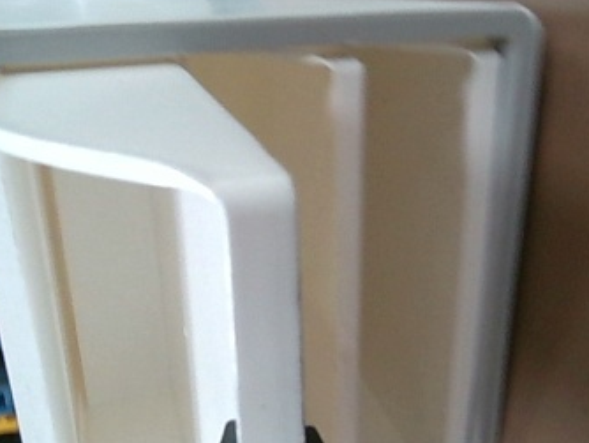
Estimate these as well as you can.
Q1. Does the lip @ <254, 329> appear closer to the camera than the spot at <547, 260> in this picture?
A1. Yes.

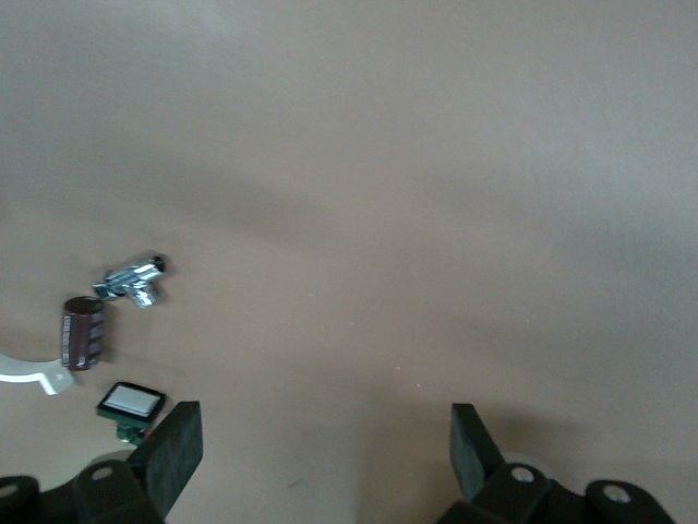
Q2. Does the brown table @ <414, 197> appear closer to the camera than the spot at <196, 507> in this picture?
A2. Yes.

